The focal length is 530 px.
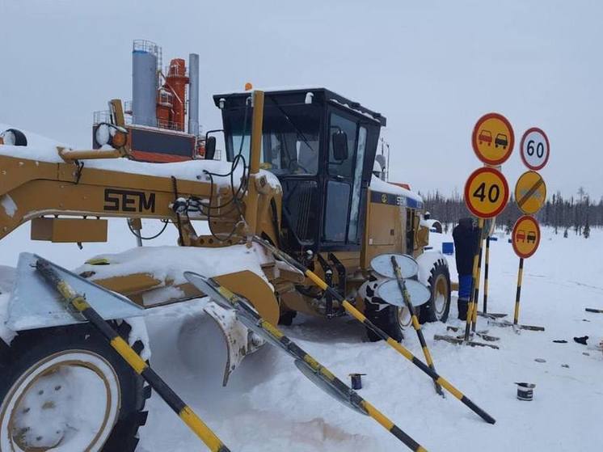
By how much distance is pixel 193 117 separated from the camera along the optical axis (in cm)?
3209

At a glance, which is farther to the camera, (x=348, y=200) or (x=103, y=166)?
(x=348, y=200)

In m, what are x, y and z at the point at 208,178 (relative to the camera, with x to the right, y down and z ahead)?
(-0.82, -0.42, 4.65)

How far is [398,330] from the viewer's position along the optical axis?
6301mm

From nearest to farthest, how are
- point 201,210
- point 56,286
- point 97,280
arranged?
point 56,286, point 97,280, point 201,210

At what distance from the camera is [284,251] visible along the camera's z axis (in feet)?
18.4

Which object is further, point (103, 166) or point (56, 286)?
point (103, 166)

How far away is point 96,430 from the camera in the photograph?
2.88 metres

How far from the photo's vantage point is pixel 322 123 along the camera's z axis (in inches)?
225

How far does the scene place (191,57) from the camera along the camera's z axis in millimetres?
31516

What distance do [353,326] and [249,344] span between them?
3.24 m

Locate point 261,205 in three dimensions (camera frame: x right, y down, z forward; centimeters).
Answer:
(-38, -19, 495)

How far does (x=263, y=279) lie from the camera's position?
172 inches

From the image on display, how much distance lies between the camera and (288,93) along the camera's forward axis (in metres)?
5.78

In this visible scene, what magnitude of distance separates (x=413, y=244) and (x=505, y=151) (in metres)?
2.39

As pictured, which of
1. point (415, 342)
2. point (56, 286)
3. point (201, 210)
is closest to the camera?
point (56, 286)

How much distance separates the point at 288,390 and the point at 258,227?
4.90ft

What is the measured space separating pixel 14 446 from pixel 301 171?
400 centimetres

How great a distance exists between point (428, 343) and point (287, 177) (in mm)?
2535

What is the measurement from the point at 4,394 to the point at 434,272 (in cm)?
606

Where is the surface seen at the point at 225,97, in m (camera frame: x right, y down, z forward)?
(-0.90, -1.52, 6.23)

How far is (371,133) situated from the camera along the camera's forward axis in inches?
264

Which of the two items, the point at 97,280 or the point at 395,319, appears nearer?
the point at 97,280
